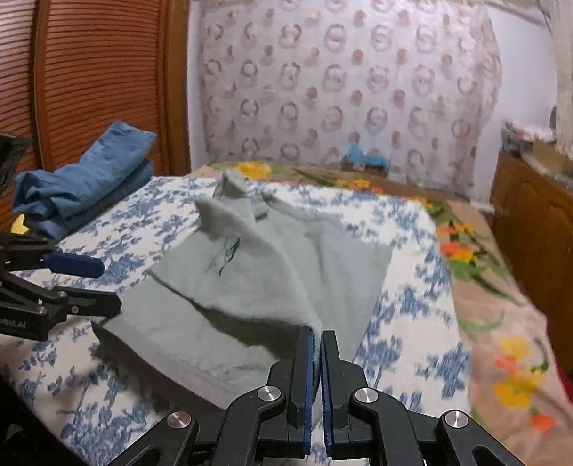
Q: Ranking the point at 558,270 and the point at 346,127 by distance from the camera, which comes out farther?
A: The point at 346,127, I'd say.
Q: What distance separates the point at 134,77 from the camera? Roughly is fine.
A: Maybe 1046 millimetres.
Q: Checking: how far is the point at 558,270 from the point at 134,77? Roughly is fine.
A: Around 2099 millimetres, point to point.
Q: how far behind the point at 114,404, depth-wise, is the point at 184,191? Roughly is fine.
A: Roughly 338 millimetres.
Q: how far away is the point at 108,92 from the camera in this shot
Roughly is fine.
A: Looks like 935 millimetres.
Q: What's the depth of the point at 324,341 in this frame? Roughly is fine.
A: It's roughly 107 millimetres from the lens.
